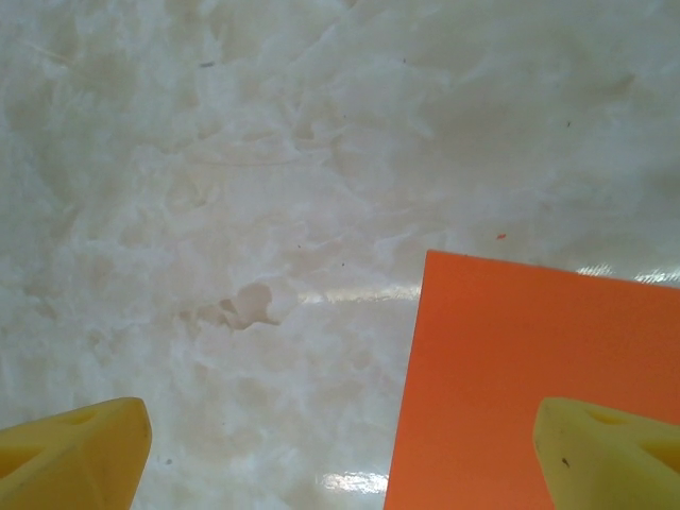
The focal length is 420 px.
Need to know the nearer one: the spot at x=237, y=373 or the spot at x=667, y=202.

The spot at x=667, y=202

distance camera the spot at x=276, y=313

Approx. 25 centimetres

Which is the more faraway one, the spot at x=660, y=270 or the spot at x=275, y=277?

The spot at x=275, y=277

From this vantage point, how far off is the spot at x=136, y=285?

Approx. 29 centimetres

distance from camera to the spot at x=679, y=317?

Approx. 17 centimetres

